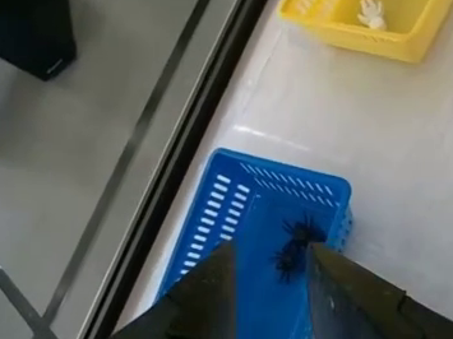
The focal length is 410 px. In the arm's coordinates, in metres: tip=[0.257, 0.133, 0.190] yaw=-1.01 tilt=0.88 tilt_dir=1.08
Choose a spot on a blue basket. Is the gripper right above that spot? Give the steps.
Blue basket: at (258, 193)
Spot straight below the gripper: (408, 314)
Gap right in the picture: about -0.102 m
Gap up in the picture: about 0.102 m
Picture right, in the arm's axes = (cos(yaw), sin(yaw)) = (cos(-1.01), sin(-1.01)) = (0.532, -0.847)
Picture up, in the arm's axes = (-sin(yaw), cos(yaw)) = (0.847, 0.532)
Move = gap right * picture right + gap up * picture up = -0.102 * (0.532, -0.847) + 0.102 * (0.847, 0.532) = (0.032, 0.141) m
Target = tip + move = (0.257, 0.133) + (0.032, 0.141) = (0.289, 0.274) m
Distance to move = sqrt(0.032^2 + 0.141^2) = 0.145 m
Lined up (within 0.02 m)? 0.145 >= 0.02, so no
